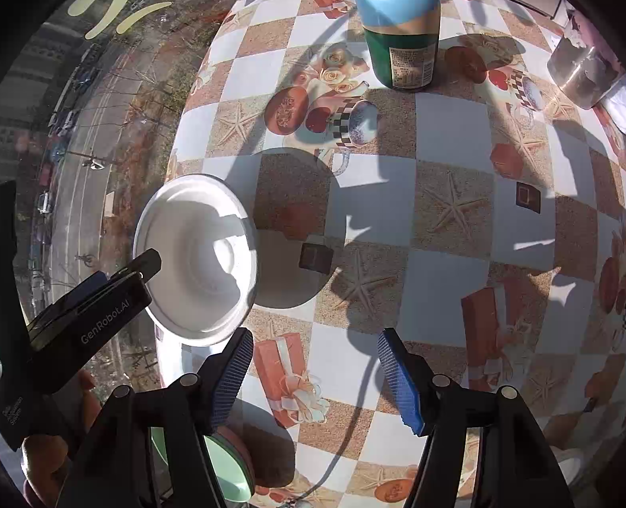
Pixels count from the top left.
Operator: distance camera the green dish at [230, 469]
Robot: around 17.0 centimetres
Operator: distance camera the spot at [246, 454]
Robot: around 18.5 centimetres
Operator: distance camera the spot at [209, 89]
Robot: around 21.1 centimetres
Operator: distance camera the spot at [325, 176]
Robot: around 18.1 centimetres
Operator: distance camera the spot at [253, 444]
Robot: around 20.3 centimetres
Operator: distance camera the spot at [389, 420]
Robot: around 16.0 centimetres
